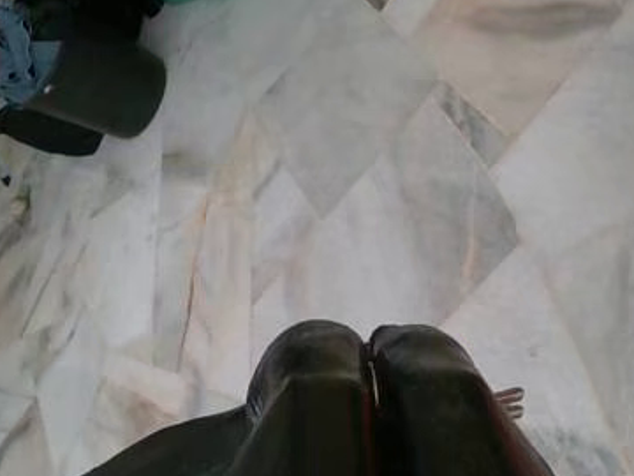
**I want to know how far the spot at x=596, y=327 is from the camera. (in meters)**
The spot at x=596, y=327 sits about 0.866 meters away.

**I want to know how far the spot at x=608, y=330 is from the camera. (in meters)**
The spot at x=608, y=330 sits about 0.854 meters away.

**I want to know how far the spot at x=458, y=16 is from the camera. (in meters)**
The spot at x=458, y=16 sits about 1.176 meters away.

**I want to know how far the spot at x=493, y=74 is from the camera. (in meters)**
The spot at x=493, y=74 sits about 1.091 meters away.

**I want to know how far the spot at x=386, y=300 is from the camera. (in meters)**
The spot at x=386, y=300 sits about 1.114 meters away.

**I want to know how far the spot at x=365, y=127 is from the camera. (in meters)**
The spot at x=365, y=127 sits about 1.258 meters away.

